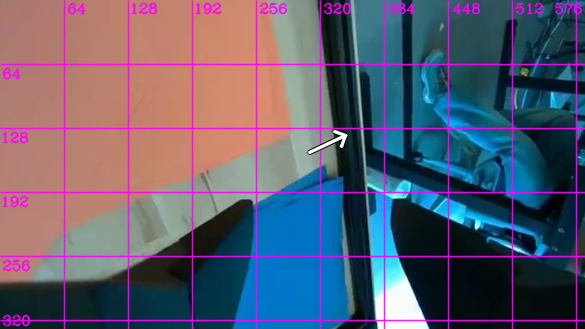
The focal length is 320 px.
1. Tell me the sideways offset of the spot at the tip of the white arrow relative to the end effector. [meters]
right by 0.041 m
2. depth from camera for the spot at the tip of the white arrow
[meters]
0.332 m
